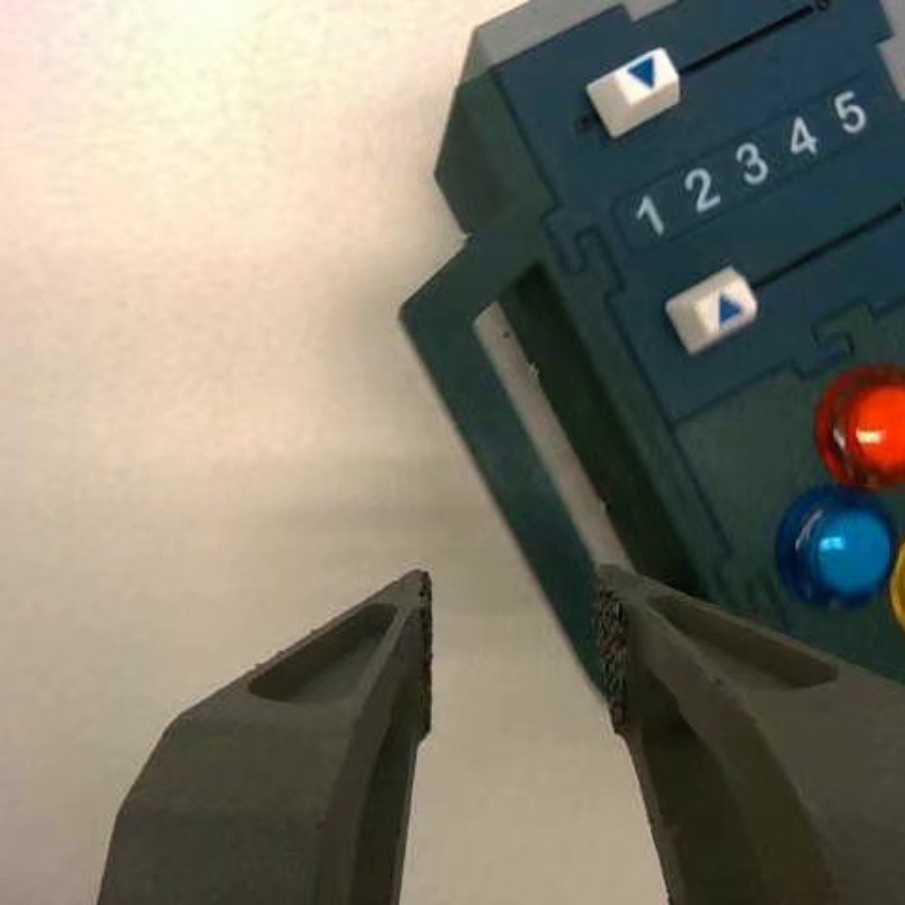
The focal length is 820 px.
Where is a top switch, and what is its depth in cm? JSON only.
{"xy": [632, 93], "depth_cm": 18.8}
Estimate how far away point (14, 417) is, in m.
0.27
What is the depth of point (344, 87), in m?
0.28
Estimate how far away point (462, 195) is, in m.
0.25
